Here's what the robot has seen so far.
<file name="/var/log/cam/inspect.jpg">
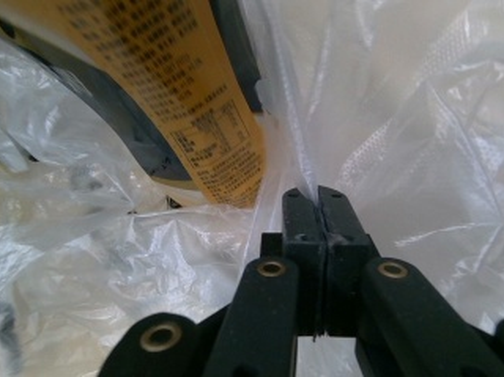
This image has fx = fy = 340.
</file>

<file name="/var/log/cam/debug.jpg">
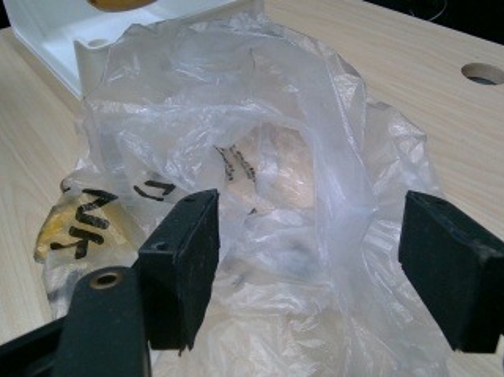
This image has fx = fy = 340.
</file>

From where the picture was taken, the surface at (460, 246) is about 2.7 in away.
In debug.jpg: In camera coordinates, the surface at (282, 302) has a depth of 8.0 in.
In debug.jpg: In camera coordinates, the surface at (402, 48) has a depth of 16.6 in.
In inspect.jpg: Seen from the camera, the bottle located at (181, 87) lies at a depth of 3.1 in.
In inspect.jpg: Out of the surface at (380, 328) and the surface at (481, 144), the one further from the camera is the surface at (481, 144).
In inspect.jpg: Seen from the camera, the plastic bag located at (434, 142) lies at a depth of 5.0 in.
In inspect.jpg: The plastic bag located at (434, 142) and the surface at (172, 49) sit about 4.0 in from each other.
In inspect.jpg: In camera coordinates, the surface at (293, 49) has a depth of 6.8 in.
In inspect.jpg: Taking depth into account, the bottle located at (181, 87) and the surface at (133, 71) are 0.5 in apart.
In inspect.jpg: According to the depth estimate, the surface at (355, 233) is 2.9 in from the camera.
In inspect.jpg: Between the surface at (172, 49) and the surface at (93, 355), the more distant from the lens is the surface at (93, 355).
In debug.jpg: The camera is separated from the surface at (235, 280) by 8.5 in.
